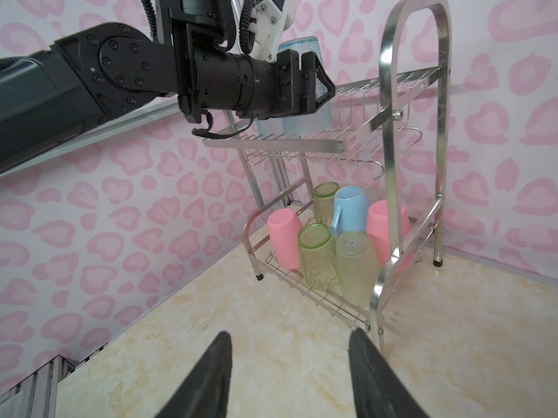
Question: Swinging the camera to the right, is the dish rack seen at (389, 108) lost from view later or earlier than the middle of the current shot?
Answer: Later.

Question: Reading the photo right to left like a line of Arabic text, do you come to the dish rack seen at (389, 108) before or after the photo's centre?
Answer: Before.

